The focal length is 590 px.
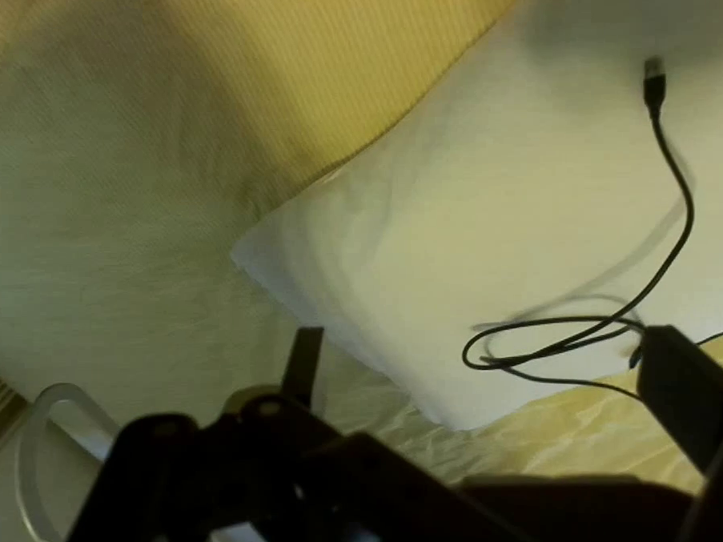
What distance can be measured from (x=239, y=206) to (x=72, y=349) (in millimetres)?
524

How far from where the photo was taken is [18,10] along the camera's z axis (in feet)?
2.231

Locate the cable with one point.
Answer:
(690, 208)

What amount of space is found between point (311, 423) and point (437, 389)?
2.035ft

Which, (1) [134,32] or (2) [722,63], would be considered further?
(1) [134,32]

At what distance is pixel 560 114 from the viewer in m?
0.456

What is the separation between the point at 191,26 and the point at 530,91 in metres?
0.395

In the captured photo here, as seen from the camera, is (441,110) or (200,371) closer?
(441,110)

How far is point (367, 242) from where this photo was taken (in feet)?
1.937

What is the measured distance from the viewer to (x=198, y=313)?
96.3 centimetres

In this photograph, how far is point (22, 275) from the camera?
3.251 feet

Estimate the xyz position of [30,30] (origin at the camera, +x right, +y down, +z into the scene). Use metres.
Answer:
(-0.382, -0.278, 0.691)

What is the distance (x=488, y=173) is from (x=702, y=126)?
0.162 m

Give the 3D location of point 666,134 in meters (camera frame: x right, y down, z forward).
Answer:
(0.230, -0.103, 0.438)

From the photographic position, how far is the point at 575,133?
45.8cm

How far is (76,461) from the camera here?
131.0 centimetres

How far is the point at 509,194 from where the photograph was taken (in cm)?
50.4

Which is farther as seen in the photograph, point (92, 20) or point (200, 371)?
point (200, 371)
